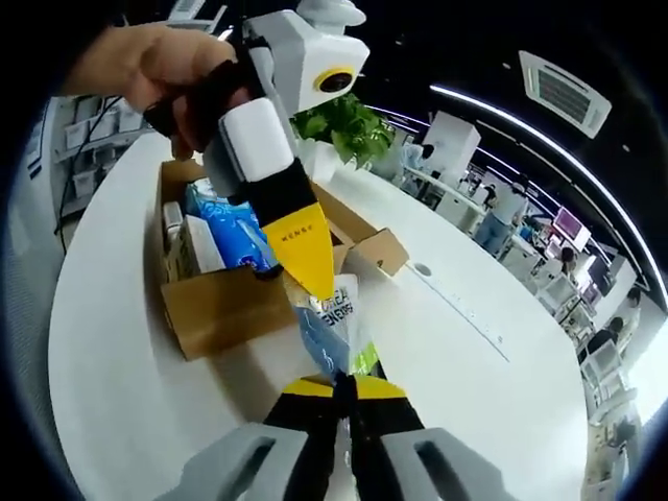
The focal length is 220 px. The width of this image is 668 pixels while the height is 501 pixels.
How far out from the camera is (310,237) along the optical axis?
0.092 meters

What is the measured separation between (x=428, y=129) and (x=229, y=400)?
6.263m

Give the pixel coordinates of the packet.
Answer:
(334, 334)

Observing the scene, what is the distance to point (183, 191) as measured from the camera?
0.277 m

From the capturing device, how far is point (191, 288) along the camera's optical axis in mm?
104

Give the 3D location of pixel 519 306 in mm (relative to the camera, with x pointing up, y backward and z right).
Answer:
(-109, -494, 523)

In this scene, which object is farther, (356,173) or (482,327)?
(356,173)

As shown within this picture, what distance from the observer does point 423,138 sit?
481.0 centimetres

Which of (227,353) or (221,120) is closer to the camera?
(221,120)

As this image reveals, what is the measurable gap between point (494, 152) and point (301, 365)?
684.1 cm

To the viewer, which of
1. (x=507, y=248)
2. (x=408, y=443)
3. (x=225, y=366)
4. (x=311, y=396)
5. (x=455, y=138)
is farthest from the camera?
(x=455, y=138)

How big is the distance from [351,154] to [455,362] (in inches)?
22.50

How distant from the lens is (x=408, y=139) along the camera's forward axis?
504.6 cm

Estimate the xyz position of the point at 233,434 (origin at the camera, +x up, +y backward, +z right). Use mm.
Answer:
(-52, -49, -35)

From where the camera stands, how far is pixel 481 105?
250.0cm

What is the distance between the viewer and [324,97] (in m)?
0.117

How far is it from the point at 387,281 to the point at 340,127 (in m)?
0.454

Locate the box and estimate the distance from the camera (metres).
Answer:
[219,303], 0.127 metres

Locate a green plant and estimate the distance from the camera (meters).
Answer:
[350, 125], 0.520 meters

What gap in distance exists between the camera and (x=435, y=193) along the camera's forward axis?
3.629 m
